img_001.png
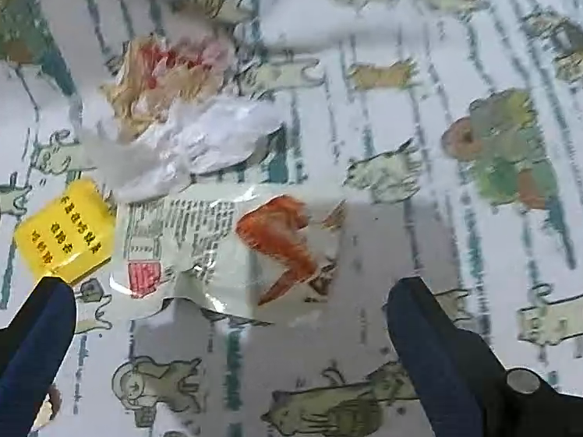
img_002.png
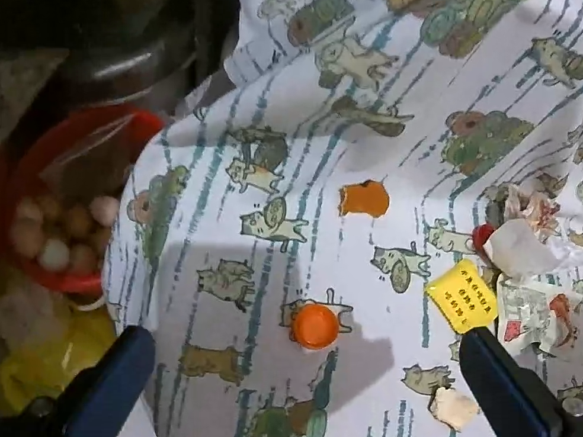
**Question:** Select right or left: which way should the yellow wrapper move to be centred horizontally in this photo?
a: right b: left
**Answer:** b

